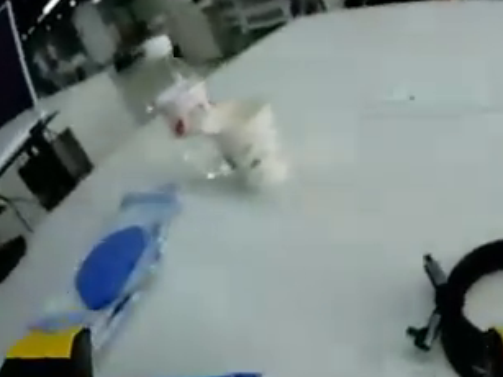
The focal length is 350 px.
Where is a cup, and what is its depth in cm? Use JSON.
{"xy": [243, 131], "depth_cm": 31.3}
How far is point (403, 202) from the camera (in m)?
0.277
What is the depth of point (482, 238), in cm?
22.1
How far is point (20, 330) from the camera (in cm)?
29.3
